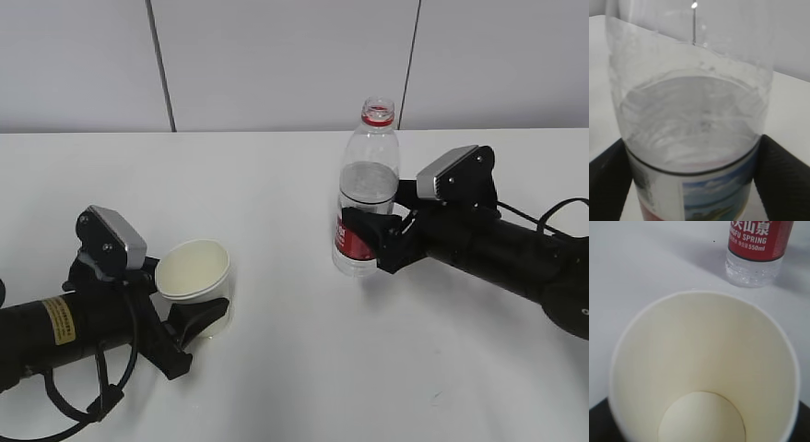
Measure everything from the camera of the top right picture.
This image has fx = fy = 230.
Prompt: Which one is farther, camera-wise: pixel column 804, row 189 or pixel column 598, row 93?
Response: pixel column 598, row 93

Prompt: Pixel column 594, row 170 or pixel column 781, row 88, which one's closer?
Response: pixel column 594, row 170

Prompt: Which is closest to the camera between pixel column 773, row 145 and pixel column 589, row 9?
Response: pixel column 773, row 145

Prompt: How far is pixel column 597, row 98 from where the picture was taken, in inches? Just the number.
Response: 14.5

